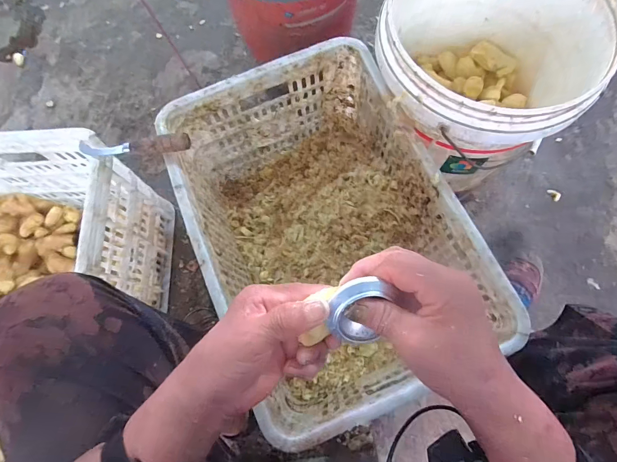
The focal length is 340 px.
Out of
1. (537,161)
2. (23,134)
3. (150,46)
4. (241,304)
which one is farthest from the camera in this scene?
(150,46)

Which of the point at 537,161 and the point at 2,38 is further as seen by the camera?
the point at 2,38

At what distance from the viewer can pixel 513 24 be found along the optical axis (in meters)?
0.58

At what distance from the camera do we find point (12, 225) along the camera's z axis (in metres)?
0.70

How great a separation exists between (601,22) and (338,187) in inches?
17.31

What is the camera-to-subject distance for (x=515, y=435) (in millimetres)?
215

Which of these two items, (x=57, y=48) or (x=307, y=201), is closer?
(x=307, y=201)

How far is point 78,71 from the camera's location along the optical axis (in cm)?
91.2

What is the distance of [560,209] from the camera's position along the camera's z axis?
2.517 feet

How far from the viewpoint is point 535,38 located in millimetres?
570

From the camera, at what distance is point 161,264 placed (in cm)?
73.5

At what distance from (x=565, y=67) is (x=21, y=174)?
0.95 meters

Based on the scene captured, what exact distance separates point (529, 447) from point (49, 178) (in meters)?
0.81

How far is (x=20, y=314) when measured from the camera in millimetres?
284

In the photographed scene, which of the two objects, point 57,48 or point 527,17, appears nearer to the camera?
point 527,17

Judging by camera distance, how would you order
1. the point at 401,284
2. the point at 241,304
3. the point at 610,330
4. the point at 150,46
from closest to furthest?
the point at 401,284
the point at 241,304
the point at 610,330
the point at 150,46

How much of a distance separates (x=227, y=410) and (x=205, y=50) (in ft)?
3.02

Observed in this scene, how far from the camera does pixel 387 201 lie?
2.046 ft

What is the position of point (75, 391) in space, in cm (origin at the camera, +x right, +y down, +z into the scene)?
(-19.4, 13.4, 28.7)

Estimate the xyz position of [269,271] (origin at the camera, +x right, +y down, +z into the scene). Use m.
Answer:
(-0.078, 0.082, 0.694)

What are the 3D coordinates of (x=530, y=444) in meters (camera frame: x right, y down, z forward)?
(0.141, 0.135, 0.214)

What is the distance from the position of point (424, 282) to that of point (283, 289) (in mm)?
120

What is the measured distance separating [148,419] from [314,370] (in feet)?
0.43
